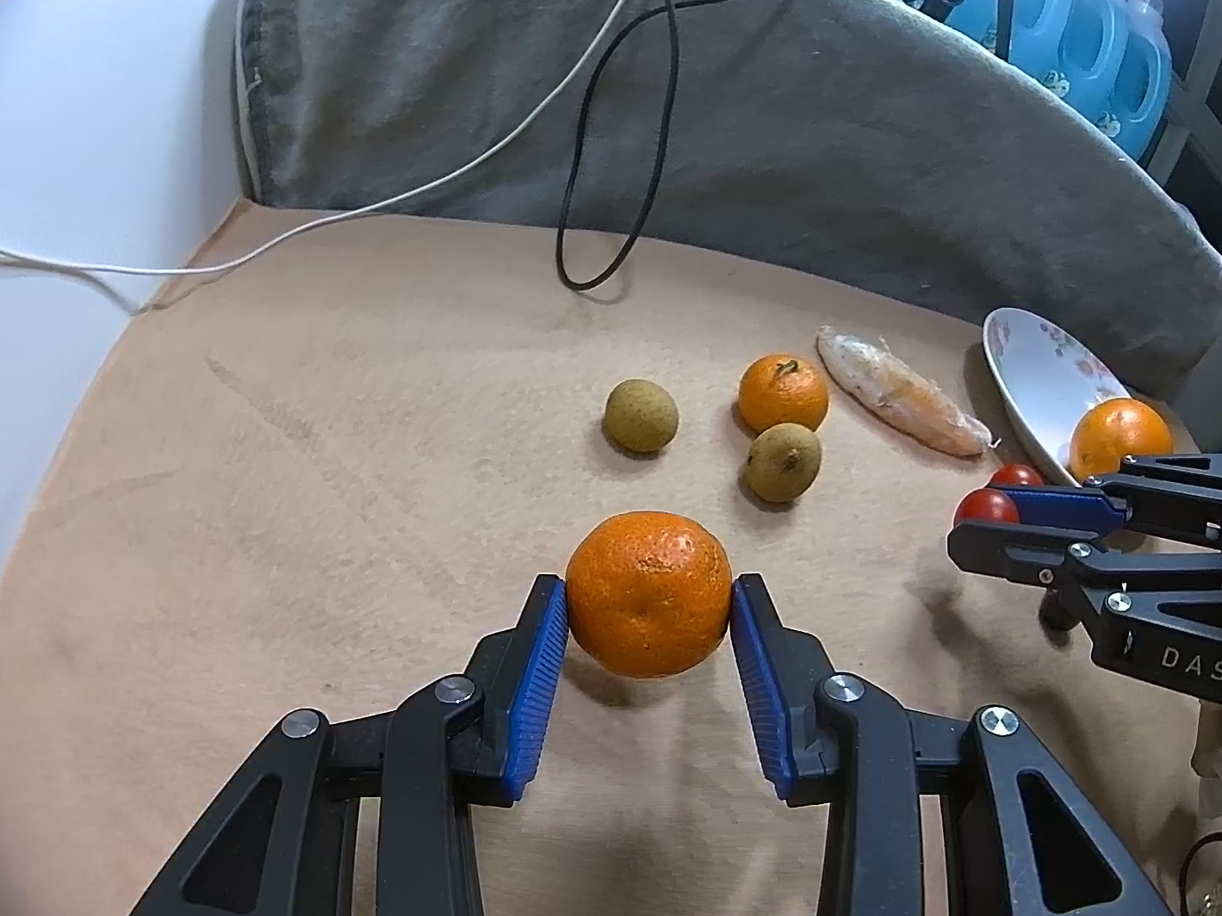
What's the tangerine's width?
Roughly 3.6 cm.
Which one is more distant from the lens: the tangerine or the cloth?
The cloth.
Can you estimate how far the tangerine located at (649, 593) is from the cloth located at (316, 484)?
Roughly 12.3 cm.
